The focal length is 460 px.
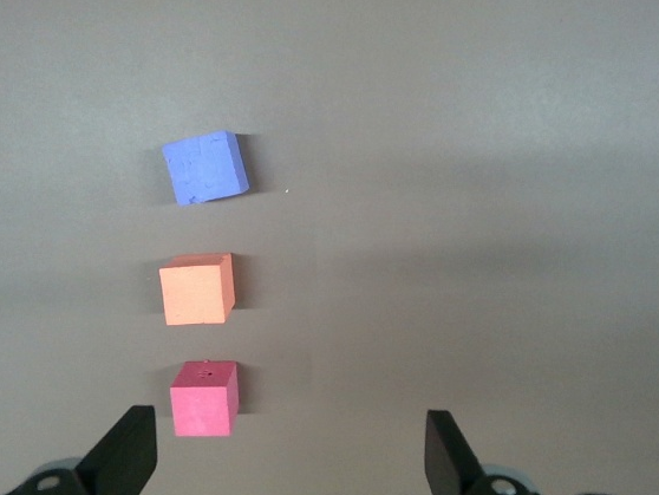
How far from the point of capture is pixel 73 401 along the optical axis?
0.53 m

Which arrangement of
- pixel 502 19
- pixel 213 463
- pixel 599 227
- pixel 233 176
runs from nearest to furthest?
pixel 233 176 < pixel 502 19 < pixel 599 227 < pixel 213 463

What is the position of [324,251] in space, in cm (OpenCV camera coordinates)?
(-0.6, 0.4, 50.7)

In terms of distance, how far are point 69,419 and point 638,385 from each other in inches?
27.26

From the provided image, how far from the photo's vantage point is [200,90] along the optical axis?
1.538 feet

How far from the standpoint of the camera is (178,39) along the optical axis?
1.503 ft

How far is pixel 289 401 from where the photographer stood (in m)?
0.54

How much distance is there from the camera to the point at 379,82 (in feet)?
1.55

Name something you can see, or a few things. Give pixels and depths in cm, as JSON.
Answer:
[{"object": "purple-blue cube", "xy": [207, 168], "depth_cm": 42.8}, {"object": "red-pink cube", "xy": [203, 399], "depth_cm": 47.6}, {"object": "orange block", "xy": [196, 292], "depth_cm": 44.6}]

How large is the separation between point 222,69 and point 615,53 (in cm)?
40.1

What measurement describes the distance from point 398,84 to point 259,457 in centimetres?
46.4

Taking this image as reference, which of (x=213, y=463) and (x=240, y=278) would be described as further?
(x=213, y=463)

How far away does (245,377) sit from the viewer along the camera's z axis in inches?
21.06

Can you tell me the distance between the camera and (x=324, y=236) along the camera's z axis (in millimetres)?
504

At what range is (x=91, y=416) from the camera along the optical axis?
1.767 ft

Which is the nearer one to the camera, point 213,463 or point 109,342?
point 109,342

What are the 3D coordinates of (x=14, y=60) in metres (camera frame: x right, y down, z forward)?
(-0.317, -0.188, 0.456)

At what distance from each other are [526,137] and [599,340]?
0.26m
